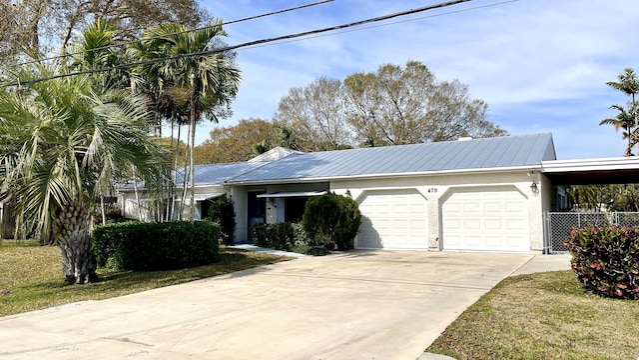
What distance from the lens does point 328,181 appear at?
60.2ft

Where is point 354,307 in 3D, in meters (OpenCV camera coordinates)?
(0.57, 2.03, 7.35)

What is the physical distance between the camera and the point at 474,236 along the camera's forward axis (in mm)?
15523

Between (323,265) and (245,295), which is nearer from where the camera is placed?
(245,295)

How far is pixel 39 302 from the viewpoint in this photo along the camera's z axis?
8500 mm

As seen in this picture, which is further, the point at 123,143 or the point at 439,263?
the point at 439,263

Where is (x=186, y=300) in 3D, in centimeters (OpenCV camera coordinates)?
(-242, 218, 836)

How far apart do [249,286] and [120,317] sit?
3020 mm

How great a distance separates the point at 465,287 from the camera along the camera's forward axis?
8.88 m

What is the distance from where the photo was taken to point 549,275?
31.9 feet

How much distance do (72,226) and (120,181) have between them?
57.1 inches

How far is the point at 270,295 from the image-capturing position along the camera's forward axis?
8.59 meters

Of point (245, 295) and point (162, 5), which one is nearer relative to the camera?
point (245, 295)

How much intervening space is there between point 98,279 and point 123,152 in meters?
3.45

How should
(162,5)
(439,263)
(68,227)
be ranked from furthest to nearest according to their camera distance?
(162,5) → (439,263) → (68,227)

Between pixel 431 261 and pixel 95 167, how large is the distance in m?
9.07

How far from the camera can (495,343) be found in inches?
201

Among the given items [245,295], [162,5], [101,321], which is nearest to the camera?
[101,321]

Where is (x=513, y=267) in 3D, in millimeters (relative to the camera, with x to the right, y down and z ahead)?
(4856, 2185, 11531)

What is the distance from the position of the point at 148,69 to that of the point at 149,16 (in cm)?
730

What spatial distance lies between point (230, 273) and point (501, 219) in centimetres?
896

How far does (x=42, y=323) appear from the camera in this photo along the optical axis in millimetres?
6883

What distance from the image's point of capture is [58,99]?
378 inches
